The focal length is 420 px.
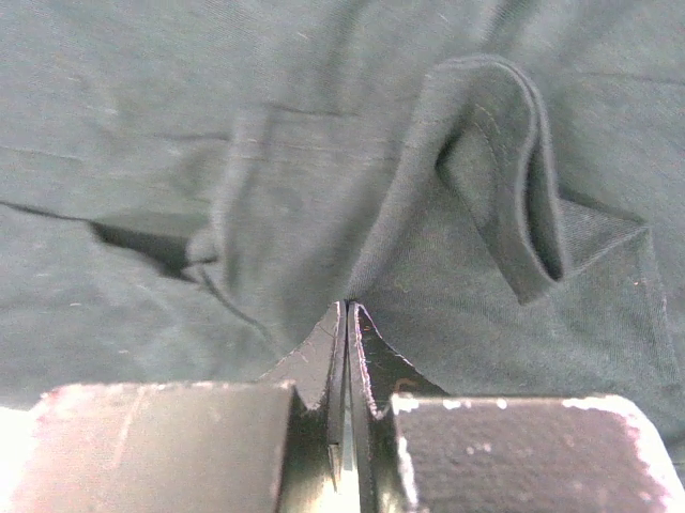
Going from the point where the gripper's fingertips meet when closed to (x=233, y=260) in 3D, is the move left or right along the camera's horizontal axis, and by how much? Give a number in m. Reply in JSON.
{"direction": "left", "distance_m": 0.047}

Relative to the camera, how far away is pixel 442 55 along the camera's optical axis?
0.475 feet

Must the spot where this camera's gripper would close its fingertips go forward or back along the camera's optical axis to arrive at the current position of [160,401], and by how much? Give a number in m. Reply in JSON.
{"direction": "back", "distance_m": 0.116}

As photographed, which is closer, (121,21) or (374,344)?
(374,344)

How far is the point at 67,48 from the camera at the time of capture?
161 mm

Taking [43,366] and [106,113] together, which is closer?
[106,113]

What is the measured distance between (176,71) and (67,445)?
161mm

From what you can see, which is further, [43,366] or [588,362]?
[43,366]

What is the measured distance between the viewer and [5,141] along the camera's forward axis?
0.580ft

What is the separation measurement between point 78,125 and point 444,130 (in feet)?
0.481

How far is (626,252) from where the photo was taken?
0.505 feet

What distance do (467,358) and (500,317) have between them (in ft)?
0.072

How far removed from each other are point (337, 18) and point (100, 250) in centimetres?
14.0

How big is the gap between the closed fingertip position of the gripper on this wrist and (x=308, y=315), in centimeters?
3.5

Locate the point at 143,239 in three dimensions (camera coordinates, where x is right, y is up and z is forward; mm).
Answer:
(-91, 10, 185)

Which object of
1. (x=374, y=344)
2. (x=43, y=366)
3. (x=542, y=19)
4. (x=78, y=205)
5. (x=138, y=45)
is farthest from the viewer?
(x=43, y=366)

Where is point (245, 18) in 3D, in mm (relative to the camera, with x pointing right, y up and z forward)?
(-38, 88, 150)

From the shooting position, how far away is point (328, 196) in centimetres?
16.4

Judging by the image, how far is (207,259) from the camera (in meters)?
0.180

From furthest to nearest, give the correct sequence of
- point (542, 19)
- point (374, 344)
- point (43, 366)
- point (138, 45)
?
point (43, 366), point (138, 45), point (542, 19), point (374, 344)

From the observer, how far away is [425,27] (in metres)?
0.144

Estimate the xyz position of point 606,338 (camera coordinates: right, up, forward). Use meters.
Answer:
(0.101, -0.030, 0.166)

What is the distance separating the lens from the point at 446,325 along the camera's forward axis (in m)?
0.170

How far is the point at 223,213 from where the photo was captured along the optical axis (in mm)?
170

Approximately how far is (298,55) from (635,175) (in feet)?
0.415

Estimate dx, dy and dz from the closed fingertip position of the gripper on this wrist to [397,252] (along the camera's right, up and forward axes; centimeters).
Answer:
(1.9, 2.2, 1.3)

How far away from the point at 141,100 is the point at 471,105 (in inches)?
4.94
